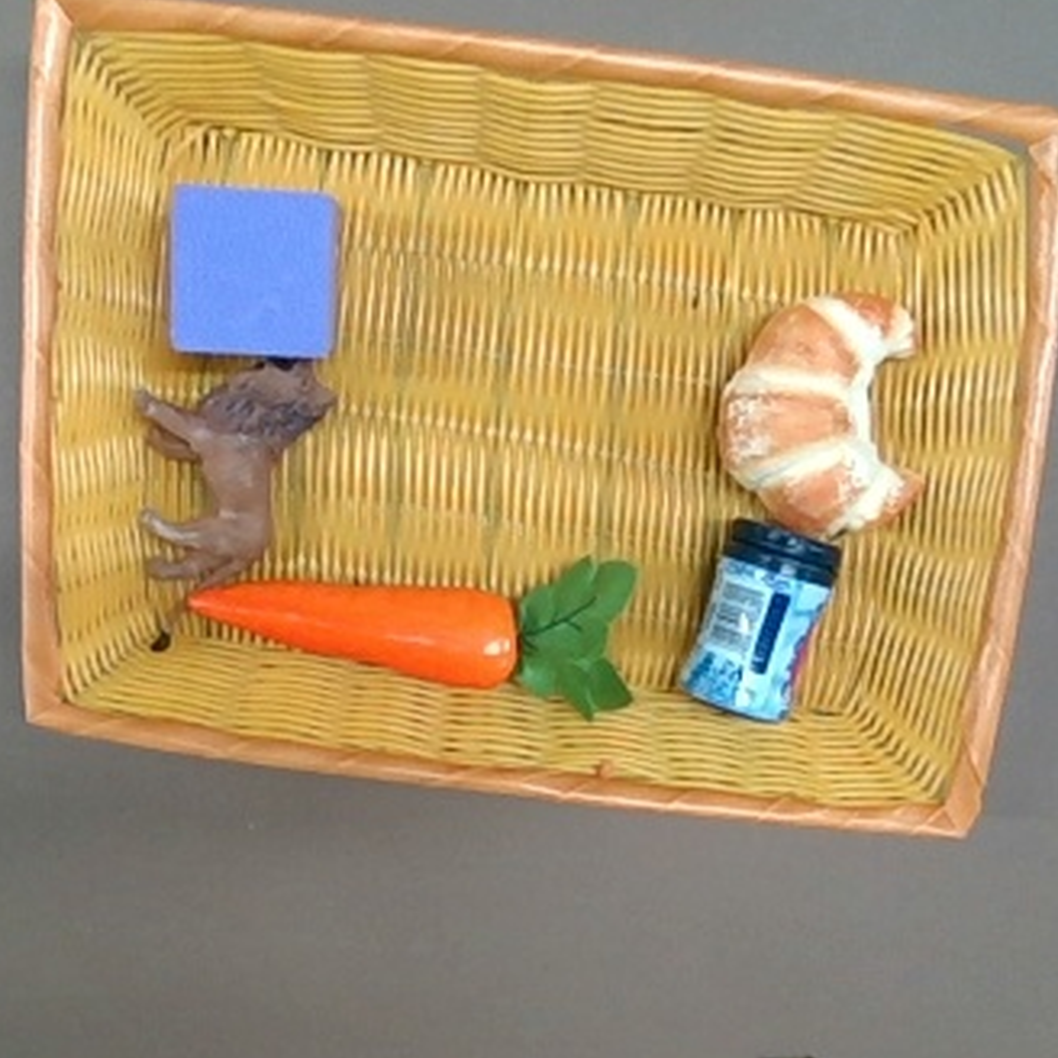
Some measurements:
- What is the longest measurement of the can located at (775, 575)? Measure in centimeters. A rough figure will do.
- ~8 cm
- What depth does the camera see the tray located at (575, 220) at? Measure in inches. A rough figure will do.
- ~21 in
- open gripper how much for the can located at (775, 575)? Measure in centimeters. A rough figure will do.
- ~4 cm
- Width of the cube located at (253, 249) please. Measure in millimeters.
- ~60 mm
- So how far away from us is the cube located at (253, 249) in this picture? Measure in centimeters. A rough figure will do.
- ~47 cm
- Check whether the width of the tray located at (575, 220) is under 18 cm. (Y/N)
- N
